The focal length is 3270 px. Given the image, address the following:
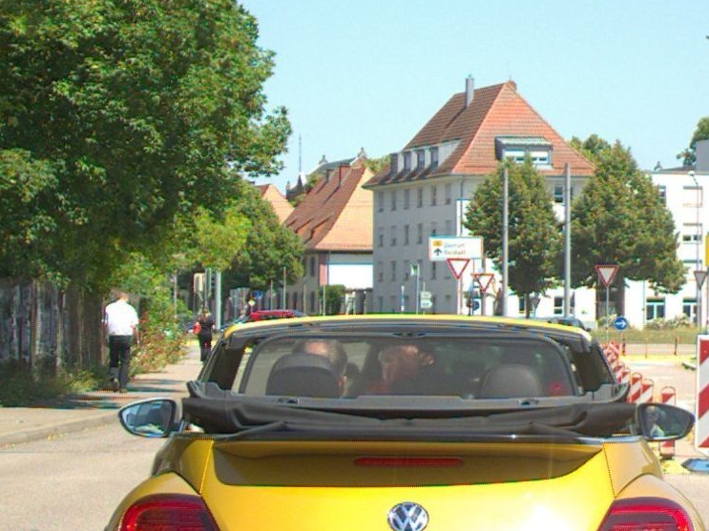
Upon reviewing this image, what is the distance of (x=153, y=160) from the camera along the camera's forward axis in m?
54.0

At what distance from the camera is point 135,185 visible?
46.3m

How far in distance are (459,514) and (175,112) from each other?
1527 inches

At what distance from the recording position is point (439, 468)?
347 inches

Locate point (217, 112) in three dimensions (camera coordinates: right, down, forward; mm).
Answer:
(-1927, -2127, 45992)

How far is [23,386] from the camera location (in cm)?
5185

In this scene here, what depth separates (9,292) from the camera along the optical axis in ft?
164

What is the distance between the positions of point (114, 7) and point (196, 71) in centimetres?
543

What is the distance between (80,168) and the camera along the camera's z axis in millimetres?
46315

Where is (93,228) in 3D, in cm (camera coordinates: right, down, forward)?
(-373, -53, 4690)

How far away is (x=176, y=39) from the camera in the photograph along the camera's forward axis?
45988mm

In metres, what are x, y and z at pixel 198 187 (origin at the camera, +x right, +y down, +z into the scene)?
(-2.46, -1.22, 51.44)

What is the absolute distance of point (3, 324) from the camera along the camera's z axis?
1961 inches

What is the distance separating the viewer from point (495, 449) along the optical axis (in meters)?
8.96

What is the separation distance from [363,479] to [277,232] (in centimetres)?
6197

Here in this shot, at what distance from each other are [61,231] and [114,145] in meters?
2.26
